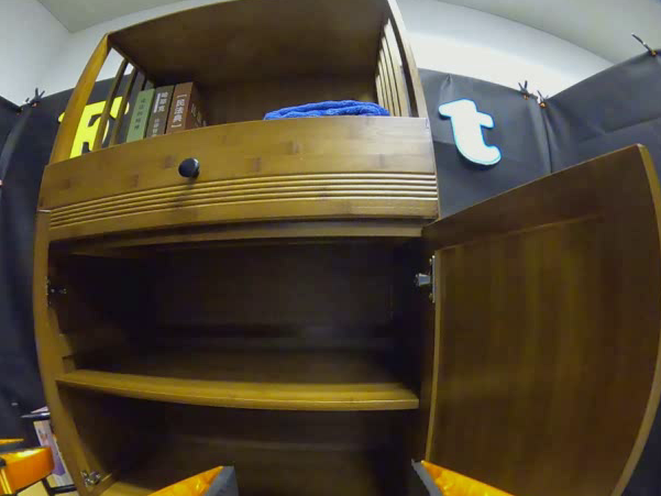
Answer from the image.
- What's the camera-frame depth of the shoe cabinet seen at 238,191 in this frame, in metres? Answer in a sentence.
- Relative to the camera, the shoe cabinet seen at 238,191 sits at a depth of 0.377 metres.
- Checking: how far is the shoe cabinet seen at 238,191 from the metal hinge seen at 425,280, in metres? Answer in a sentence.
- Between the shoe cabinet seen at 238,191 and the metal hinge seen at 425,280, the distance is 0.228 metres.
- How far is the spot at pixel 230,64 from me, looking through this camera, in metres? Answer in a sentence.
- The camera sees the spot at pixel 230,64 at a depth of 0.730 metres.
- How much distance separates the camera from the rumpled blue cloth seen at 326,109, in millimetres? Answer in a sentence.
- From the viewpoint of this photo, the rumpled blue cloth seen at 326,109 is 493 millimetres away.
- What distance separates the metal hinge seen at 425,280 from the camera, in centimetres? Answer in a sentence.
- The depth of the metal hinge seen at 425,280 is 35.9 centimetres.
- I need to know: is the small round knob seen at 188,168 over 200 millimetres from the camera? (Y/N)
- Y
